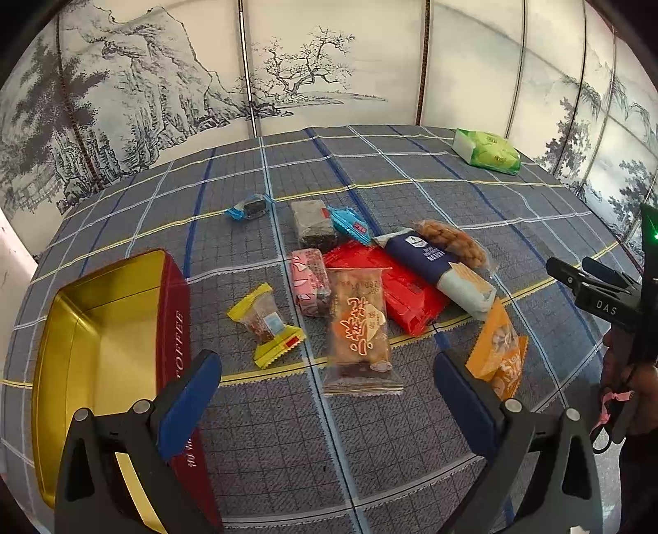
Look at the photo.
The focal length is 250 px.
Question: Looking at this photo, is the spot at pixel x=356, y=142 or the spot at pixel x=202, y=365 farther from where the picture was taken? Reply in plain English.
Answer: It would be the spot at pixel x=356, y=142.

Question: Please report the distance between the lens and the spot at pixel x=358, y=435. A rough figure will do. Reply in plain English.
Answer: Around 14 cm.

Question: Please tell me the depth of the spot at pixel x=399, y=296 as seen from the camera. A rough figure will do. Reply in plain English.
Answer: I'd say 20 cm.

Question: Less than 72 cm from the camera: is that where the spot at pixel x=284, y=66 is? Answer yes or no.
Answer: Yes

Question: From where this photo was taken, how far away is the spot at pixel x=495, y=349? A rough figure will do. Reply in plain English.
Answer: 14 cm or so.

Question: How far back from the lens is the spot at pixel x=346, y=413? A rough figure will do. Reply in plain English.
Answer: I'd estimate 15 cm.

